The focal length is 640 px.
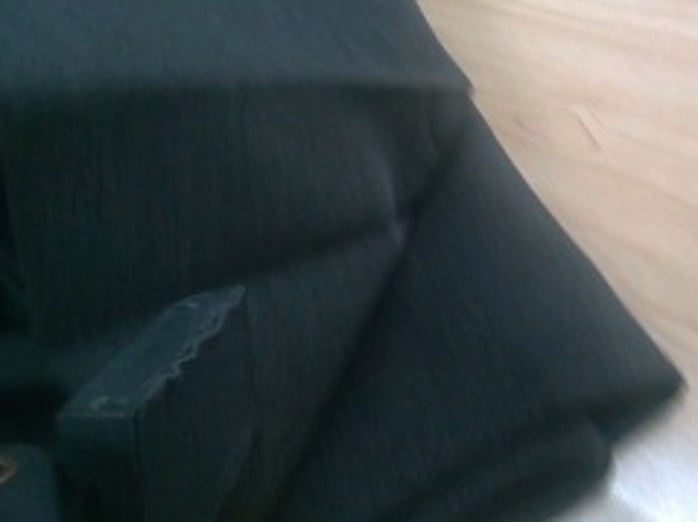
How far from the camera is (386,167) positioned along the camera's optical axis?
182 millimetres

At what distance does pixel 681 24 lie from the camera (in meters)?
0.23

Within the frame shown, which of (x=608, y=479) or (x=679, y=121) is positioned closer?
(x=608, y=479)

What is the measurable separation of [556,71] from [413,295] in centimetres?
11.5

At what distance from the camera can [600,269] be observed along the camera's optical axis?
0.18 m

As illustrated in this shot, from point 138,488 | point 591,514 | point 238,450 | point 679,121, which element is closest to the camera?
point 138,488

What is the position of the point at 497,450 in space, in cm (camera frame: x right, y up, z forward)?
(3.4, -4.3, 14.0)

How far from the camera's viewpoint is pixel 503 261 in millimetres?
171

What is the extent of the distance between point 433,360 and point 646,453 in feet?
0.19

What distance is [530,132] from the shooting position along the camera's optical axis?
0.712 feet

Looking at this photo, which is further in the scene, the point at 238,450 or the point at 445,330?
the point at 445,330

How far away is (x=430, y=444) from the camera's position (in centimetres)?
14.5

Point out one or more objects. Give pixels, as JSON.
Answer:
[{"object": "garment", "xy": [170, 112]}]

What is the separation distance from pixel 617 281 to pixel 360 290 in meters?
0.07

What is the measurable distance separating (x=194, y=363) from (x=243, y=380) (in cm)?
1.6

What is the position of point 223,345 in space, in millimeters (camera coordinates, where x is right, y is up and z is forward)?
(-16, -11, 84)

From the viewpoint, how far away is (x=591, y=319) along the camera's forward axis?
0.520ft

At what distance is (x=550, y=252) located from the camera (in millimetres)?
170
